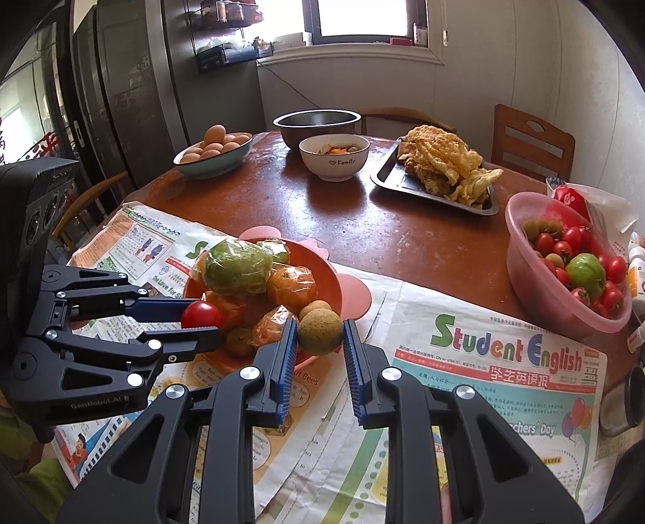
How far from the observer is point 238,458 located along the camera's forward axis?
0.045 meters

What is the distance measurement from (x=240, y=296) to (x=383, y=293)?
0.128 meters

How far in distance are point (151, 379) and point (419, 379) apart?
178 mm

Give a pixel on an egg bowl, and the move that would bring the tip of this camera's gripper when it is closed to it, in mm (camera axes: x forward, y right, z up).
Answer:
(214, 165), offset (287, -203, 228)

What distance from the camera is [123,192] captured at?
2.933ft

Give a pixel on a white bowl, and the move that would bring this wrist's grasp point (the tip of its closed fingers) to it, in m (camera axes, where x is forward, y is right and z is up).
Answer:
[335,161], offset (0.205, 0.021, 0.186)

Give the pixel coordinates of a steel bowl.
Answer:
[317,125]

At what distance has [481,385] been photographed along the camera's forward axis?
15.0 cm

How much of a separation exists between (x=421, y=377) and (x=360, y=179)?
1.049 ft

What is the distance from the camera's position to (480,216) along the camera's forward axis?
305 millimetres

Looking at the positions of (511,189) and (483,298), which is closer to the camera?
(483,298)

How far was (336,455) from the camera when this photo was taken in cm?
13.2

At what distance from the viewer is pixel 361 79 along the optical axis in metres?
0.898

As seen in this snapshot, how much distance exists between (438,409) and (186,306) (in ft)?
0.526

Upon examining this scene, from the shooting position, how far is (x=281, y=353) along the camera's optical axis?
93 mm

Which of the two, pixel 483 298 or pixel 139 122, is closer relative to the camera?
pixel 483 298

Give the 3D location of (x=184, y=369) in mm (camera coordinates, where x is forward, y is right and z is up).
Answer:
(180, -118, -90)

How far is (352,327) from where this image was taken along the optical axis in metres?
0.112

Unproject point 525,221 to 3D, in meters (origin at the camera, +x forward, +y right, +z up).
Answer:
(0.226, 0.257, 0.056)

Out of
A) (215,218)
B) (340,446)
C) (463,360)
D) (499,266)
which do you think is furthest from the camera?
(215,218)

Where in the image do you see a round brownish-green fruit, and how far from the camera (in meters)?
[321,331], 0.112 meters
